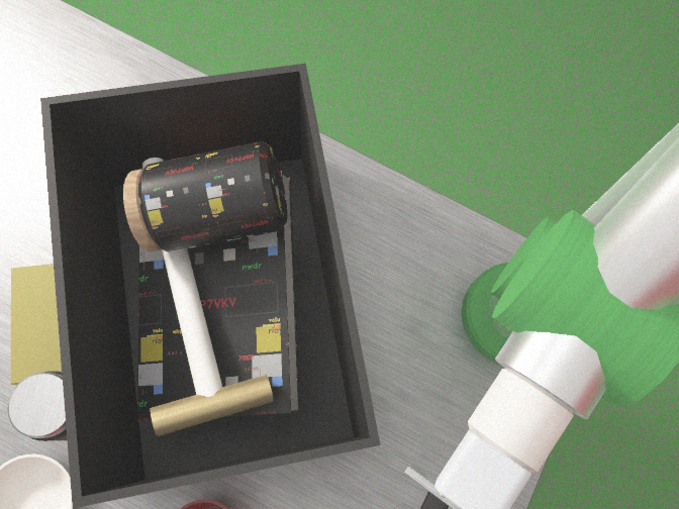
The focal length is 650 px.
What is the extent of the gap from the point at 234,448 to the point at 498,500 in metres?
0.416

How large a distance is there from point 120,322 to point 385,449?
1.134 feet

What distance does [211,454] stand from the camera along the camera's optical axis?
2.508 feet

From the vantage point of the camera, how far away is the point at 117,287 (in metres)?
0.778

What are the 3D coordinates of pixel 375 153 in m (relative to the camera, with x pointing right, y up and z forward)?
(0.101, 0.285, 1.827)

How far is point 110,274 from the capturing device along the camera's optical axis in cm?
75.7

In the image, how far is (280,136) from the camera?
0.796 m

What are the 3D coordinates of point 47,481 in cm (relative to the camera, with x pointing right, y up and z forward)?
(-33.0, -25.7, 74.9)

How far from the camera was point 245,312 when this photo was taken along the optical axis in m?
0.666

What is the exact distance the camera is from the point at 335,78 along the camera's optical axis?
188.4 centimetres

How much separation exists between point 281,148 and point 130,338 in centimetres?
29.8

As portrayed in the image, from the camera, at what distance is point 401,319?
32.29 inches

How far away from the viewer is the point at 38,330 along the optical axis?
765mm

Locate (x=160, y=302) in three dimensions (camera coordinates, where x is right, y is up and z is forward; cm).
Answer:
(-19.0, -5.1, 69.6)

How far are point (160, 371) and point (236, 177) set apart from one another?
0.754 feet

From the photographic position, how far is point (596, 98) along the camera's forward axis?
190.7 cm

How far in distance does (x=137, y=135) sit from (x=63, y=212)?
0.477ft
